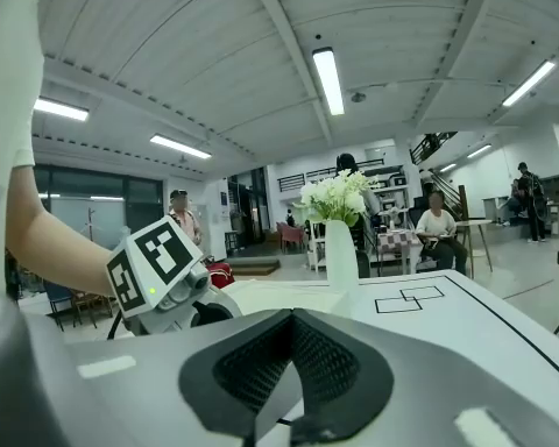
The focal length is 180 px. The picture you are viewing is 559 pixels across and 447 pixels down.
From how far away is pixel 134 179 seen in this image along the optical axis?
3.598m

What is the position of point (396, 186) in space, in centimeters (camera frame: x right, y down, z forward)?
(214.6, -68.3, 280.7)

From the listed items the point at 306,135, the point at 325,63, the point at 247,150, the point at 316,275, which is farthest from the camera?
the point at 247,150

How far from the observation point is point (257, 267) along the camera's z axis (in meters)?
3.864

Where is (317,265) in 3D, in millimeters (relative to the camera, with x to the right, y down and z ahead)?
(721, 819, 3264)

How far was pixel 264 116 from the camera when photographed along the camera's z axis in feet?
8.844

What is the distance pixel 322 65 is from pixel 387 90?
4.729 feet

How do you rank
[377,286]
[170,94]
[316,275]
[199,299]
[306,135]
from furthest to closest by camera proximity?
[306,135], [316,275], [170,94], [377,286], [199,299]

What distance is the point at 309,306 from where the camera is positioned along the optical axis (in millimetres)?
268

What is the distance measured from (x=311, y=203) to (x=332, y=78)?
193.6 cm

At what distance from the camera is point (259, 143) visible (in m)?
3.647

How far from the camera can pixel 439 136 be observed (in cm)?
327.0

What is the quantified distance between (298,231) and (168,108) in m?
3.715

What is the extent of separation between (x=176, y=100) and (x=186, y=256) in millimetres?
2823

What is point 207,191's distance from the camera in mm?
4926

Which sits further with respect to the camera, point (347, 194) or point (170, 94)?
point (170, 94)

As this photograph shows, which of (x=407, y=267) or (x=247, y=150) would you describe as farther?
(x=247, y=150)

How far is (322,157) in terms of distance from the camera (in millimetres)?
3887

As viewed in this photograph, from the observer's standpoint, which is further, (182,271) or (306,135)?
(306,135)

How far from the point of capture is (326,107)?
8.108 ft

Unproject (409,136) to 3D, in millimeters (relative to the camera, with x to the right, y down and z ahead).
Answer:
(2628, -1793, 2837)

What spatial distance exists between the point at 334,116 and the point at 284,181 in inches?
75.53

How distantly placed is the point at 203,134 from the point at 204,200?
2339 millimetres
